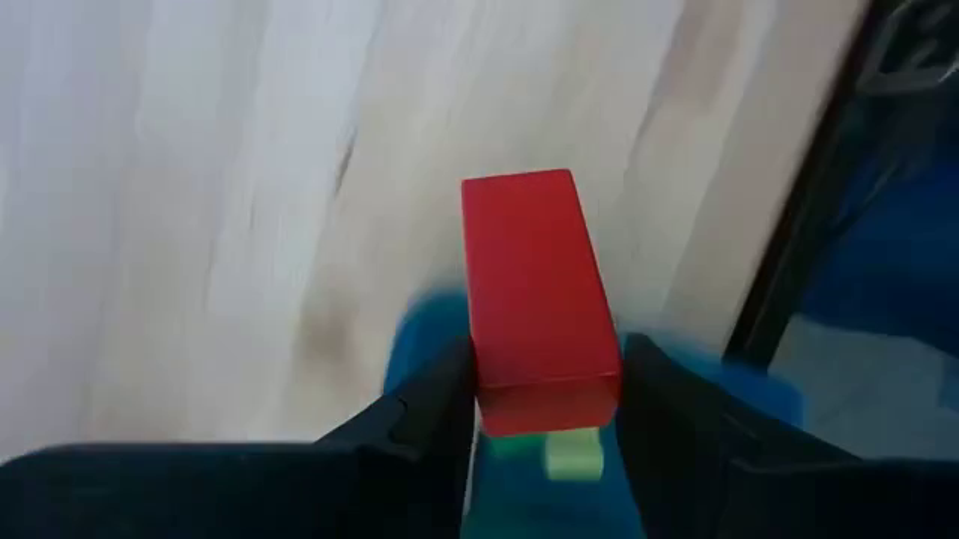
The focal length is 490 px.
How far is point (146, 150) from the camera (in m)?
0.227
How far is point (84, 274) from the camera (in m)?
0.235
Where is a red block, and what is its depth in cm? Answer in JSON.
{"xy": [541, 322], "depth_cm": 10.1}
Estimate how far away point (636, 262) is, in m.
0.264
